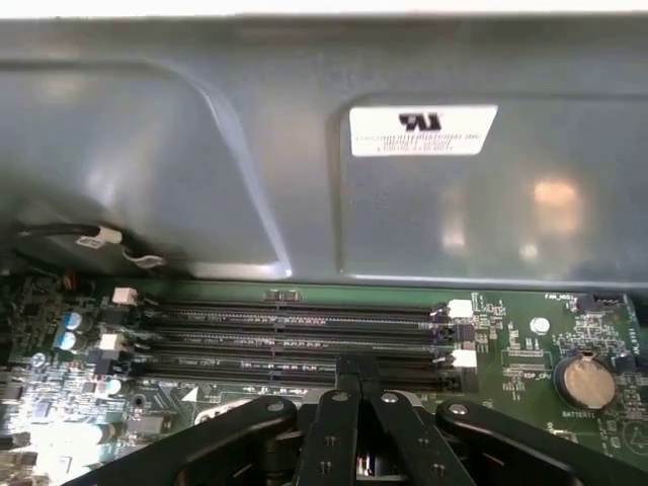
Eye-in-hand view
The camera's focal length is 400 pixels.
Quick one: depth of the surface at (x=259, y=378)?
A. 13.4 inches B. 50.8 inches C. 26.1 inches D. 6.9 inches
-> D. 6.9 inches
distance from camera to the surface at (x=488, y=93)?
A. 6.4 inches B. 3.0 inches
-> B. 3.0 inches
Determine whether the surface at (x=508, y=311) is positioned at a distance of less than 5 inches from the camera.
A. No B. Yes
-> A. No
hey which is further back, the surface at (x=295, y=430) or the surface at (x=525, y=372)
A. the surface at (x=525, y=372) B. the surface at (x=295, y=430)
-> A. the surface at (x=525, y=372)
